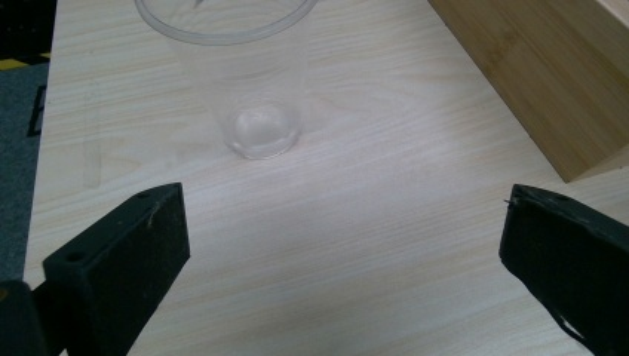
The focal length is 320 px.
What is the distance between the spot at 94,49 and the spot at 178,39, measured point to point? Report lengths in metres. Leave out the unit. 0.182
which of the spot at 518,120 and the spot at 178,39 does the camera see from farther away spot at 518,120
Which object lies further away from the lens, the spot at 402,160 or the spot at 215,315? spot at 402,160
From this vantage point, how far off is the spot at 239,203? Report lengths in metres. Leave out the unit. 0.179
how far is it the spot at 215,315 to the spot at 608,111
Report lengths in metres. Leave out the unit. 0.212
